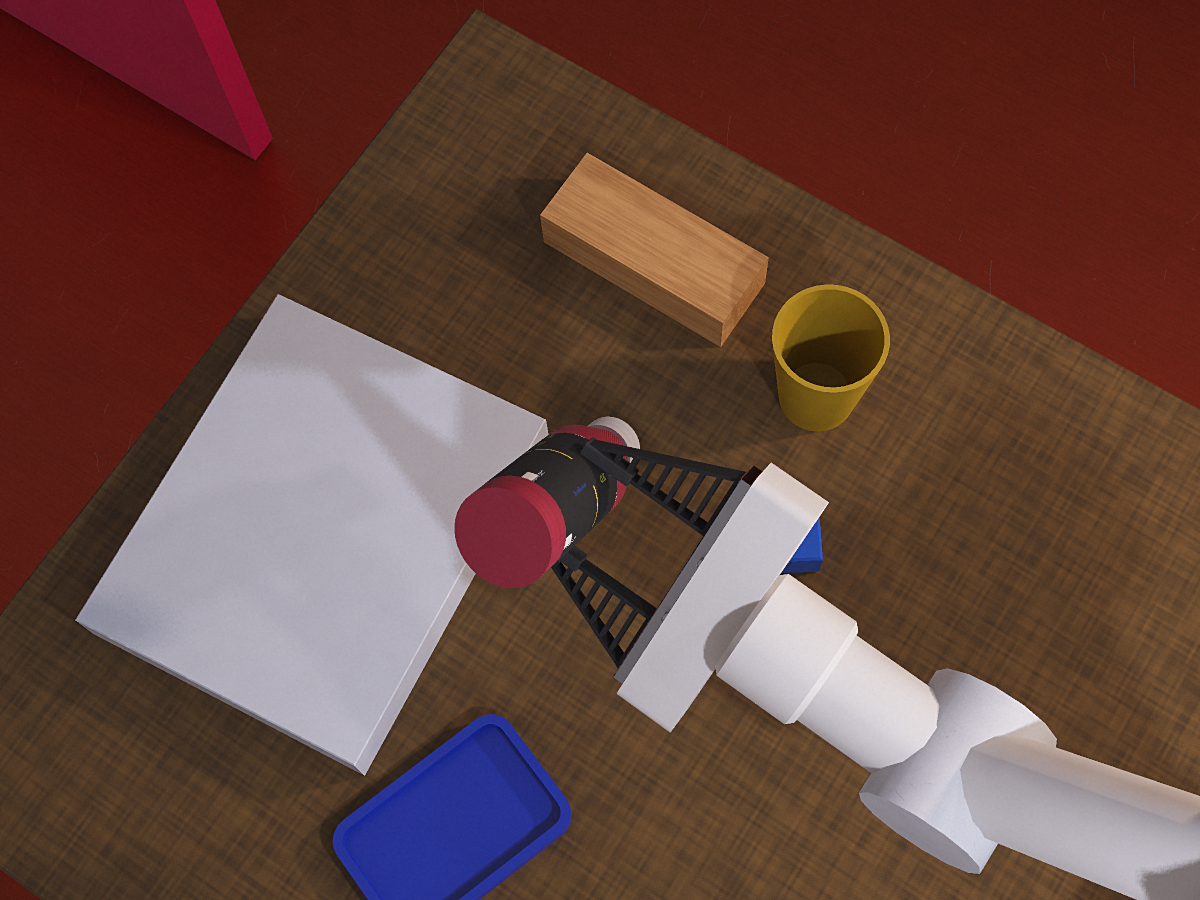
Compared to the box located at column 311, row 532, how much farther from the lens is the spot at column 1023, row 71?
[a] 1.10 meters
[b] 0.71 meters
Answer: [a]
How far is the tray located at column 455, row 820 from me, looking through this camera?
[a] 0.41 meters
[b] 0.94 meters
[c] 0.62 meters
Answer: [b]
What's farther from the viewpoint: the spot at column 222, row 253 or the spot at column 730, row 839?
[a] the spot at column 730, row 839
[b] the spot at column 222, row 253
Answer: [b]
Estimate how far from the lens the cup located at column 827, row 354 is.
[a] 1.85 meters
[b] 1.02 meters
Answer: [b]
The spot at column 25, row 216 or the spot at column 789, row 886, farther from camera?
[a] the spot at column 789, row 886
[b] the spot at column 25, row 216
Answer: [b]
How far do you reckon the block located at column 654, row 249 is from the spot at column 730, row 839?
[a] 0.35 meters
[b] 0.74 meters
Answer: [a]
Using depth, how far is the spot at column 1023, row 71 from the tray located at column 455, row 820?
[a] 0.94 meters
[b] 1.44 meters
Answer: [b]
